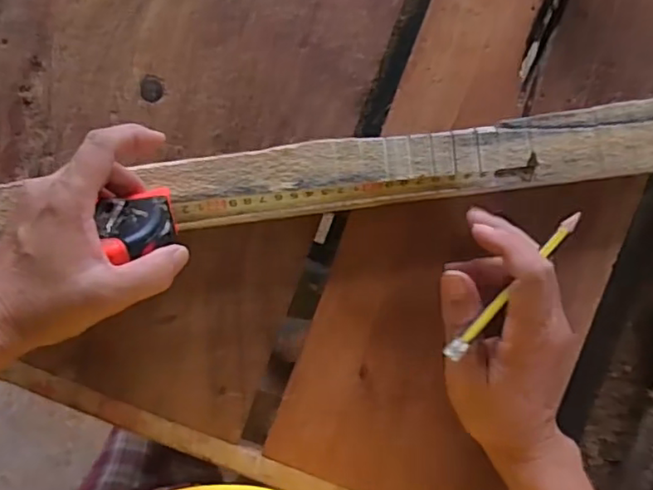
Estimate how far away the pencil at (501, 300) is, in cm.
32.7
